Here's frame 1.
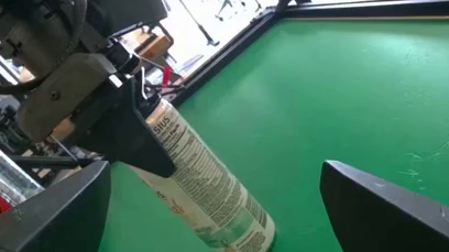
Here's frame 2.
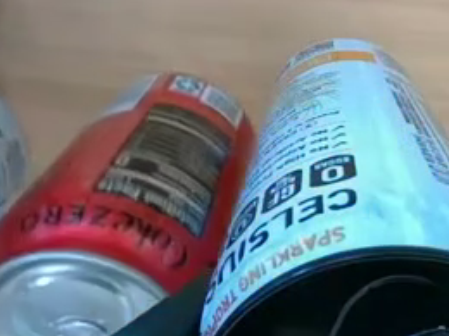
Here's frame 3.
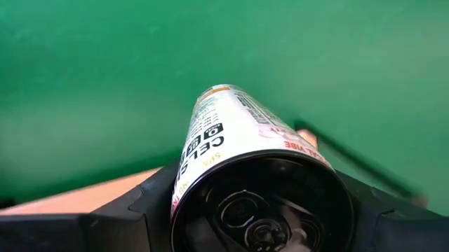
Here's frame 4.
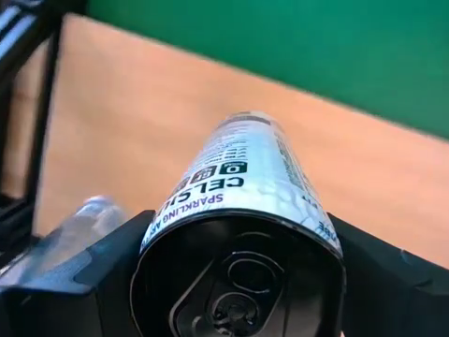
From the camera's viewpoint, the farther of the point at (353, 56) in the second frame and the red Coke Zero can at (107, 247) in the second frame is the point at (353, 56) in the second frame.
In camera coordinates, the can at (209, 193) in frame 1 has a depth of 278 millimeters.
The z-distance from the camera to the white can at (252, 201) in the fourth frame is 71 millimeters.
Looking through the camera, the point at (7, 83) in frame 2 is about 248 millimeters away.
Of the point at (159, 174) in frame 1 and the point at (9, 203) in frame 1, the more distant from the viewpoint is the point at (9, 203) in frame 1.
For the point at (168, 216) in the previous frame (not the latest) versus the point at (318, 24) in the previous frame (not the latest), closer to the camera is the point at (168, 216) in the previous frame (not the latest).
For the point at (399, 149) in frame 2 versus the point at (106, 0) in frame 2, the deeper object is the point at (106, 0) in frame 2.
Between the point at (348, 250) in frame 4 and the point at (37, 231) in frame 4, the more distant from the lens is the point at (37, 231) in frame 4.
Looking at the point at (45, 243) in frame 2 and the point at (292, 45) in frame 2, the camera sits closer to the point at (45, 243) in frame 2.
